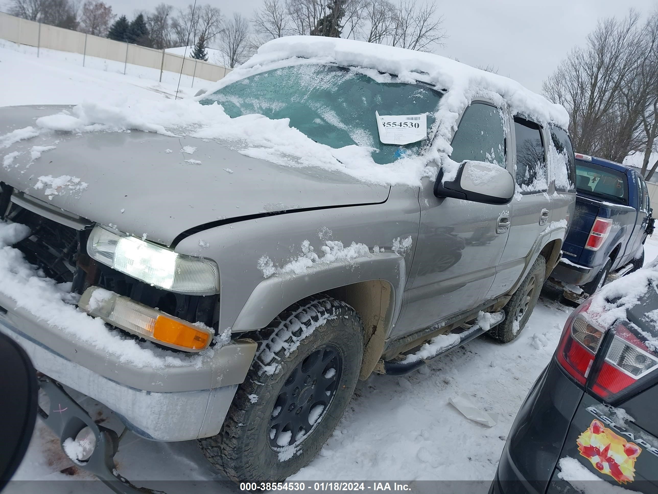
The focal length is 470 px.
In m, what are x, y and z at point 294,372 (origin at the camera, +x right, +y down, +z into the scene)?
(-0.14, 0.52, 1.92)

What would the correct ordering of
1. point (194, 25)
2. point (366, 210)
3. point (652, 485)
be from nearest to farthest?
1. point (652, 485)
2. point (366, 210)
3. point (194, 25)

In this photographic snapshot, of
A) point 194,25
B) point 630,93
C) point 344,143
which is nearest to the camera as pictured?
point 344,143

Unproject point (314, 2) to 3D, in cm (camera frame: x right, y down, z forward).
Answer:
(-102, -1725, 3284)

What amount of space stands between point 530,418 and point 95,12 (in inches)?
3196

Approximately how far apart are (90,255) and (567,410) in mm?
1671

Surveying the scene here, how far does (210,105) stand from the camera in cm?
298

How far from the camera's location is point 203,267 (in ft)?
4.71

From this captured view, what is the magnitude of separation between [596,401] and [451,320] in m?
1.56

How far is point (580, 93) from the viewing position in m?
24.3

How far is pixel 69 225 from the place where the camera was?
157 cm

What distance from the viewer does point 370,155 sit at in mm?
2352

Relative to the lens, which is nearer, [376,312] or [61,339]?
[61,339]

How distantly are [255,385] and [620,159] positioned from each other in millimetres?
28443

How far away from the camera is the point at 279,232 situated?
5.26ft

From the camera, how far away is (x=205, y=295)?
4.78ft

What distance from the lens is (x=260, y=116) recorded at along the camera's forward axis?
2586 mm

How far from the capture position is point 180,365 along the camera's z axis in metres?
1.44

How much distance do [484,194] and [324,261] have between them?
0.95 meters

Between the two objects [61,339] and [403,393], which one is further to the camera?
[403,393]

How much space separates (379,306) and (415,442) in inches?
37.8

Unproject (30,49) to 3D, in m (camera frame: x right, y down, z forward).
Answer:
(-20.21, -13.35, 31.53)

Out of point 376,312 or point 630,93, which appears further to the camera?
point 630,93
